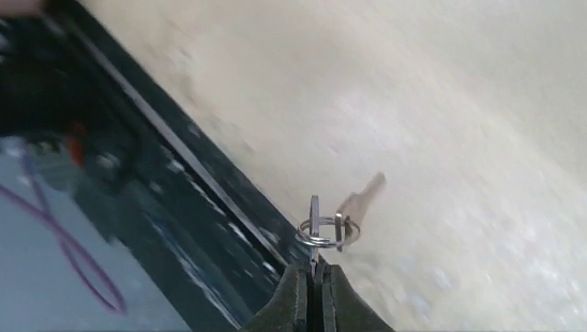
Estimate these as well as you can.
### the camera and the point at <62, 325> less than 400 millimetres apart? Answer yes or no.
No.

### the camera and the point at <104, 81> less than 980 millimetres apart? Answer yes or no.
Yes.

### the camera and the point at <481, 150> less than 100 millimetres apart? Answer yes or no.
No.

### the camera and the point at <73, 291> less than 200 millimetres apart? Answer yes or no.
No.

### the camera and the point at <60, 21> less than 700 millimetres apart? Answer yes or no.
Yes.

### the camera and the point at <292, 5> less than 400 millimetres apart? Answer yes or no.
Yes.

